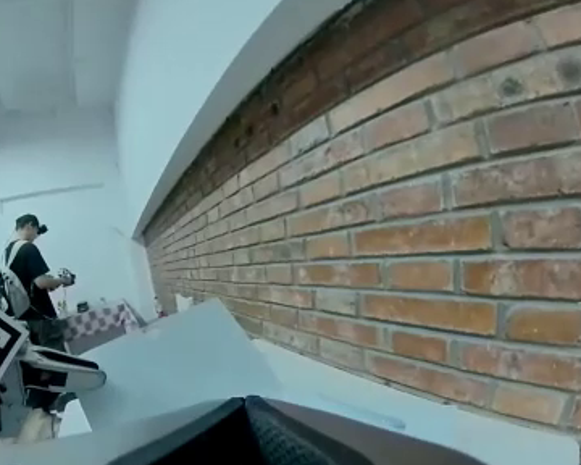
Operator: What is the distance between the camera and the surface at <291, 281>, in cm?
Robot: ~60.8 cm
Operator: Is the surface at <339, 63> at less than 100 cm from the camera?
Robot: yep
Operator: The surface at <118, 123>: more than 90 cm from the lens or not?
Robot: yep
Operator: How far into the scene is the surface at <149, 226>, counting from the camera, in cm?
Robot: ~205.9 cm
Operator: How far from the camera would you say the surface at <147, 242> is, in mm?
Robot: ~2231 mm
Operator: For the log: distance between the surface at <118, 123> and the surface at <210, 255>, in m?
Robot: ~2.139 m
